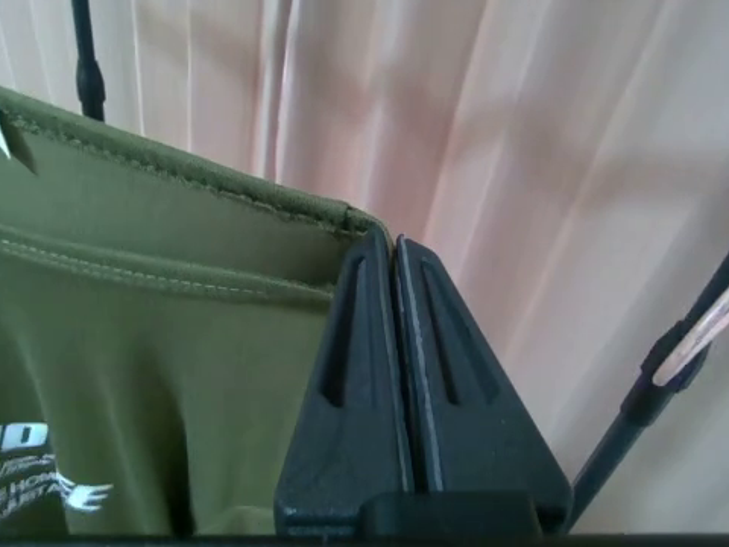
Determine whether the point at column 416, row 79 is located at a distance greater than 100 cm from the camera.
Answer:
no
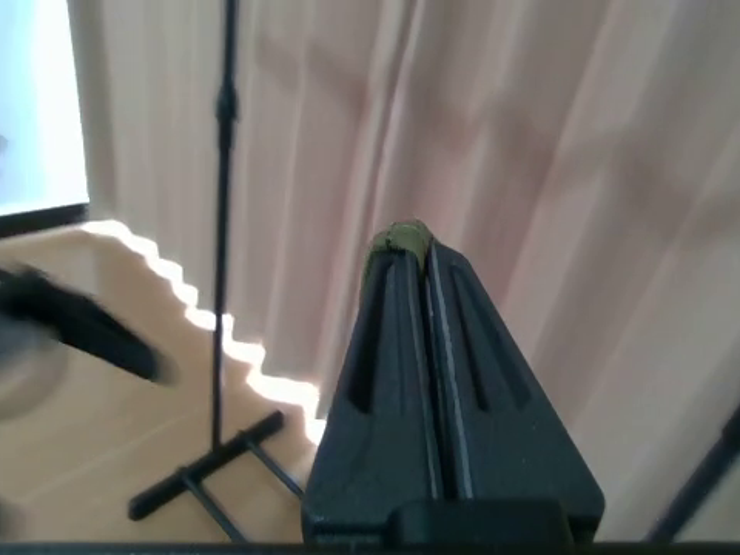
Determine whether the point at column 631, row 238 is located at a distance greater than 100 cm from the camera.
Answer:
no
